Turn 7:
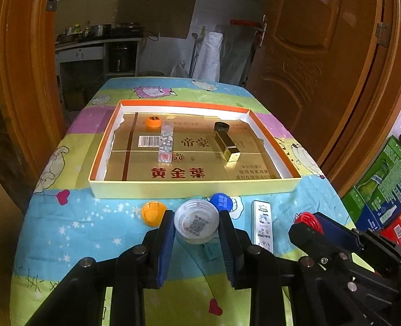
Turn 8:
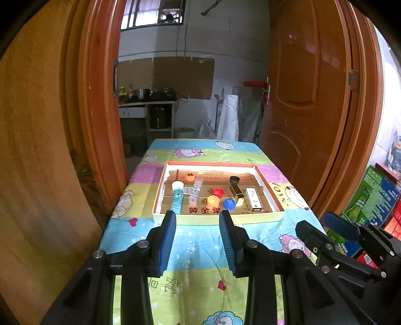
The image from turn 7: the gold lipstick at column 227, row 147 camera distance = 291mm
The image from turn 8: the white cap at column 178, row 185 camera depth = 406mm
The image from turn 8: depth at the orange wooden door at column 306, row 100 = 626mm
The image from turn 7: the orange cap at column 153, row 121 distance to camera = 324mm
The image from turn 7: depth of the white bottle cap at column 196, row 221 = 117mm
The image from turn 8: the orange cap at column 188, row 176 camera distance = 448mm
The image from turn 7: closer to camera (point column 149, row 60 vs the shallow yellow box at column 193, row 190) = The shallow yellow box at column 193, row 190
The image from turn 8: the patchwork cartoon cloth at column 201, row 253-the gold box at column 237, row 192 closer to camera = The patchwork cartoon cloth
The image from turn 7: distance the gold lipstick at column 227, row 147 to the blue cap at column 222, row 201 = 104mm
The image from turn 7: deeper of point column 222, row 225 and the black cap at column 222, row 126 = The black cap at column 222, row 126
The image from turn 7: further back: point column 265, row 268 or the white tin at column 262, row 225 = The white tin at column 262, row 225
